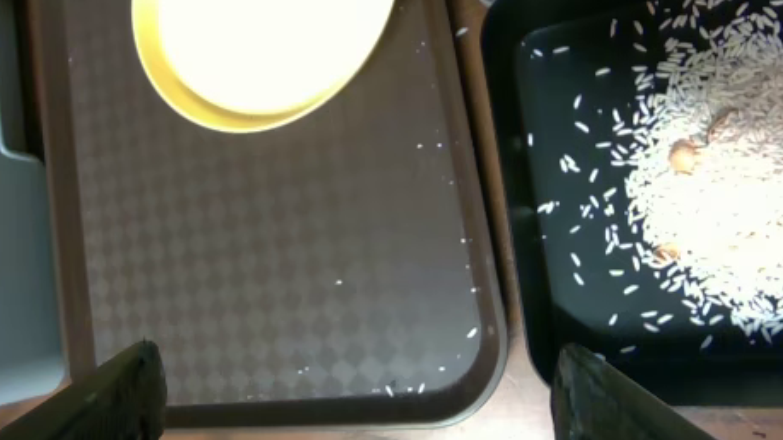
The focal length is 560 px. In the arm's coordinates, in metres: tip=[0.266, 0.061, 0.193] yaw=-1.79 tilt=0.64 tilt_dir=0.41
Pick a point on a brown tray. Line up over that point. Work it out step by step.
Brown tray: at (278, 249)
Where the gripper would land: (511, 288)
Error right in the picture: about -0.135 m
Error up in the picture: about 0.017 m
Picture right, in the arm's axes = (cos(yaw), sin(yaw)) = (cos(-1.79), sin(-1.79)) = (-0.217, -0.976)
Picture up, in the arm's axes = (-sin(yaw), cos(yaw)) = (0.976, -0.217)
Move = error right * picture right + error up * picture up = -0.135 * (-0.217, -0.976) + 0.017 * (0.976, -0.217) = (0.046, 0.128) m
Target = tip + move = (0.266, 0.061) + (0.046, 0.128) = (0.312, 0.189) m
Distance to move = sqrt(0.046^2 + 0.128^2) = 0.136 m
Lined up before the move (within 0.02 m)? 0.136 >= 0.02, so no
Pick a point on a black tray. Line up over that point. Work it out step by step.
Black tray: at (555, 12)
Where the gripper would land: (511, 288)
Error right in the picture: about 0.024 m
Error up in the picture: about 0.133 m
Picture right, in the arm's axes = (cos(yaw), sin(yaw)) = (cos(-1.79), sin(-1.79)) = (-0.217, -0.976)
Picture up, in the arm's axes = (-sin(yaw), cos(yaw)) = (0.976, -0.217)
Move = error right * picture right + error up * picture up = 0.024 * (-0.217, -0.976) + 0.133 * (0.976, -0.217) = (0.125, -0.052) m
Target = tip + move = (0.266, 0.061) + (0.125, -0.052) = (0.391, 0.009) m
Distance to move = sqrt(0.125^2 + (-0.052)^2) = 0.135 m
Lined up before the move (within 0.02 m)? 0.135 >= 0.02, so no
